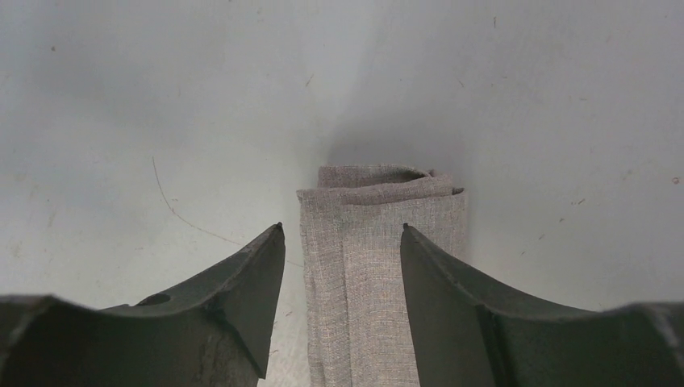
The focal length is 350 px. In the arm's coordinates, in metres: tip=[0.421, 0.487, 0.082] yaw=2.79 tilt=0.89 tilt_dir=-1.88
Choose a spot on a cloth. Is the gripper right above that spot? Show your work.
Cloth: pixel (366, 199)
Going straight down, the gripper lands at: (344, 226)
Offset right in the picture ≈ 0.011 m
Offset up in the picture ≈ 0.015 m
Picture right, in the arm's axes = (cos(yaw), sin(yaw)) = (cos(2.79), sin(2.79)) = (-0.939, 0.344)
Picture up, in the arm's axes = (-sin(yaw), cos(yaw)) = (-0.344, -0.939)
Move = offset right · picture right + offset up · picture up = 0.011 · (-0.939, 0.344) + 0.015 · (-0.344, -0.939) = (-0.015, -0.010) m
New position = tip + move = (0.421, 0.487) + (-0.015, -0.010) = (0.406, 0.477) m
Length of the move = √((-0.015)² + (-0.010)²) = 0.018 m
Lined up (within 0.02 m)? 0.018 < 0.02, so yes
